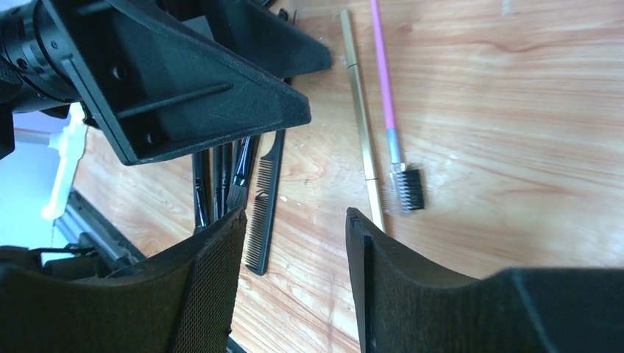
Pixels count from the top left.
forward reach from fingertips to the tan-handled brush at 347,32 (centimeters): 12.3
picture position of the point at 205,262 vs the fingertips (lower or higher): lower
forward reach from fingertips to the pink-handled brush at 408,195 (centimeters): 2.1
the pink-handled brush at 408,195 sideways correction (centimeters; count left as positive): -6.0
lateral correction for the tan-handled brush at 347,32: right
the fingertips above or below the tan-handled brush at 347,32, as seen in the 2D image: below
